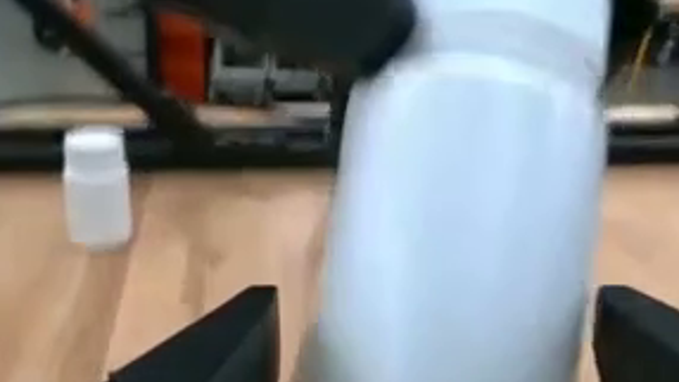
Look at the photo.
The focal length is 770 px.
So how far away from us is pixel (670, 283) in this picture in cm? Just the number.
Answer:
48.4
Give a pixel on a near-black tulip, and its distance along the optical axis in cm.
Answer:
No near-black tulip visible.
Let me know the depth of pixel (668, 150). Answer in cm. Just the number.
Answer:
68.9
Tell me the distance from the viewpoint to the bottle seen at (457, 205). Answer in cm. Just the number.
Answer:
10.5
